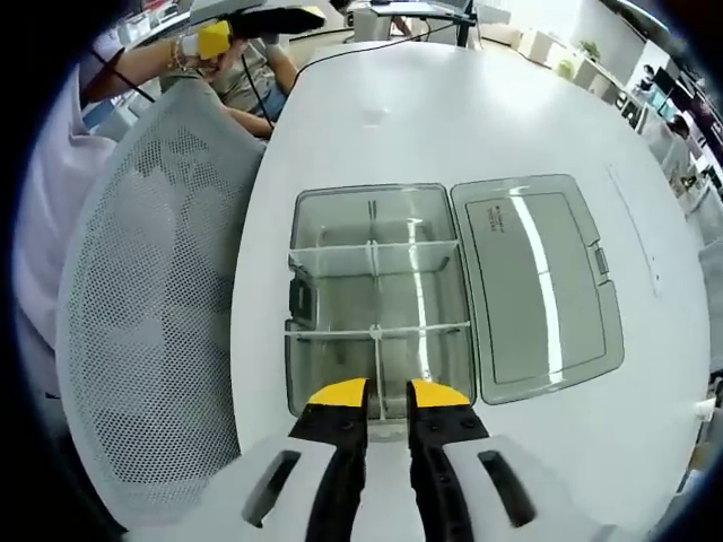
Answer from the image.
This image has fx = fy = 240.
**Question:** Please compute the straight-line distance between the spot at pixel <418, 215> and the spot at pixel <246, 236>. In millimetres, please.
**Answer:** 171

**Question:** the depth at the spot at pixel <430, 333>, in millimetres?
**Answer:** 180

**Question:** Pick the farther one: the spot at pixel <503, 311> or the spot at pixel <418, 215>.
**Answer:** spot at pixel <418, 215>

**Question:** Is the spot at pixel <246, 236> farther from the camera than the spot at pixel <297, 413>, or is it the other way around?
**Answer:** spot at pixel <246, 236>

**Question:** Estimate the camera's range to the spot at pixel <400, 341>. In millimetres, please.
**Answer:** 179

**Question:** Compute the depth of the spot at pixel <209, 353> in camera coordinates. In millimetres, please.
**Answer:** 183

**Question:** If I drew a straight line from the spot at pixel <209, 353> to the spot at pixel <297, 413>, how long would it be, in millimetres?
**Answer:** 133

**Question:** If you stretched a string from the spot at pixel <430, 333> straight to the spot at pixel <400, 341>, how long would it be, in millimetres?
**Answer:** 25

